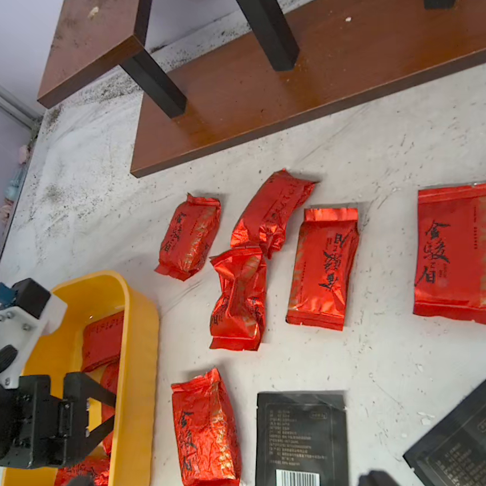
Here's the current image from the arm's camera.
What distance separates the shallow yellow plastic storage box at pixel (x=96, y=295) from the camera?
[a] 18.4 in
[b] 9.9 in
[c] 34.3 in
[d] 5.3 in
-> a
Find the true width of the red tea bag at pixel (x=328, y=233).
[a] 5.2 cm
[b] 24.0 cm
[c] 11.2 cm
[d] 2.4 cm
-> a
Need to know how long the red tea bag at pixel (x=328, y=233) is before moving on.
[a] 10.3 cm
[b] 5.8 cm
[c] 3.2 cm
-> a
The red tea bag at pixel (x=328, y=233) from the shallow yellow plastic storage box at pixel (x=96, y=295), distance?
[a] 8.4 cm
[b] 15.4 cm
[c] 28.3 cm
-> c
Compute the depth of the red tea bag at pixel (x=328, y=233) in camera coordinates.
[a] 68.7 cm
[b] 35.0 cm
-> b
